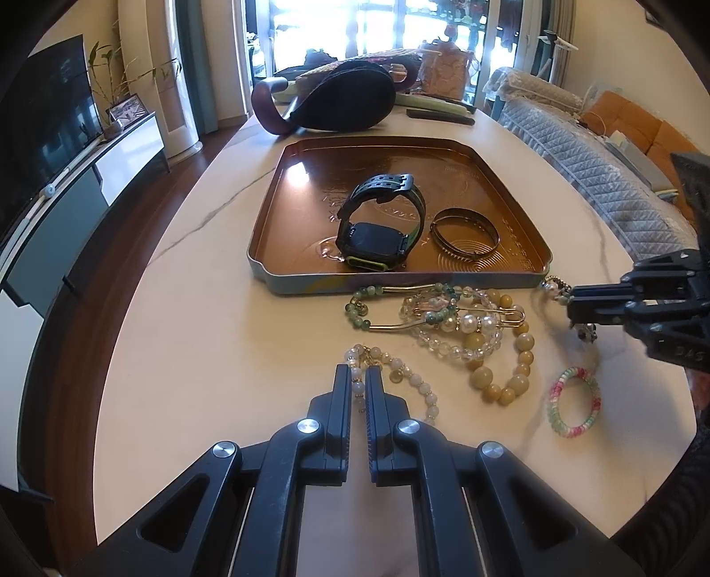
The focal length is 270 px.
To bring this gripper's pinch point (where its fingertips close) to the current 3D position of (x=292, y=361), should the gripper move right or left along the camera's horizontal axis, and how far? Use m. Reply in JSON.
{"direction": "left", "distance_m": 0.038}

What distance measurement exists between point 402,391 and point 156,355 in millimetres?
169

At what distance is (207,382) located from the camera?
0.480 ft

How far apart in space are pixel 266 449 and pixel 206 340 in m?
0.118

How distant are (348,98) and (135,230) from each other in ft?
3.812

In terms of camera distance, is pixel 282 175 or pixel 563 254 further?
pixel 282 175

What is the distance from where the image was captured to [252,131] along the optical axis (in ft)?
1.317

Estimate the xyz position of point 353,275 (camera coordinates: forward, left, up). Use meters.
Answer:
(0.175, 0.002, 0.016)

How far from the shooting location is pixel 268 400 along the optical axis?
14.3 cm

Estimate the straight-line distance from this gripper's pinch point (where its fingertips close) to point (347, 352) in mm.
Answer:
30

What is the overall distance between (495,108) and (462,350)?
5.934ft

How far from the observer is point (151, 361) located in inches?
5.94

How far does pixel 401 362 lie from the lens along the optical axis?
0.158m

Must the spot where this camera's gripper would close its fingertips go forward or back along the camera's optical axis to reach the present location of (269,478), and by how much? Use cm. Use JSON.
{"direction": "back", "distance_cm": 7.3}

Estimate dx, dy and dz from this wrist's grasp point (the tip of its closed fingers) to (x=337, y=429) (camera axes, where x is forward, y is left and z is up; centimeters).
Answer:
(-4.9, 0.6, -0.7)

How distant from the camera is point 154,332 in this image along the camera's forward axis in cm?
16.4

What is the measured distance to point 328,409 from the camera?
92mm

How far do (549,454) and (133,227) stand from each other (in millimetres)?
1469

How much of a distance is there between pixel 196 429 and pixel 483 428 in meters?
0.168

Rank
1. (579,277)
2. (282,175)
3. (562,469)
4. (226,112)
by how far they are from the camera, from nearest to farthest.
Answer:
(562,469) < (579,277) < (282,175) < (226,112)

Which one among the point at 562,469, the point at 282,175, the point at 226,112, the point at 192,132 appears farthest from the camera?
the point at 226,112

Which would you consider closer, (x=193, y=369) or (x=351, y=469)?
(x=351, y=469)

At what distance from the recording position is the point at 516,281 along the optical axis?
0.613ft

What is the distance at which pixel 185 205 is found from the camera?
261 mm

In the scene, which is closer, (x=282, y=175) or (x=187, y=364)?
(x=187, y=364)

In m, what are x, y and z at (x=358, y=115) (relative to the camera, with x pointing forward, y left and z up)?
(0.342, -0.004, 0.278)

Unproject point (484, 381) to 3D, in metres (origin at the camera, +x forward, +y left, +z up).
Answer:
(0.143, -0.075, -0.047)
